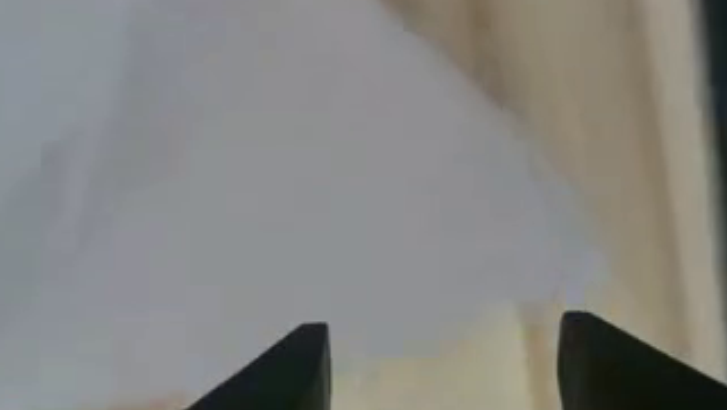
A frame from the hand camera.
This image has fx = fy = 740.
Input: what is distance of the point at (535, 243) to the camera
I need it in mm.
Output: 182 mm
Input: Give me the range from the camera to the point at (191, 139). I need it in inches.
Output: 6.9 in
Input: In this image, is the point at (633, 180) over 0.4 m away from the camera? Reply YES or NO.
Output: NO
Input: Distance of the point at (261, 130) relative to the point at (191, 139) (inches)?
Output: 0.7 in
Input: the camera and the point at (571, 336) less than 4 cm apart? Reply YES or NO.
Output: NO
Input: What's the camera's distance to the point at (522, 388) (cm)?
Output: 19.0 cm
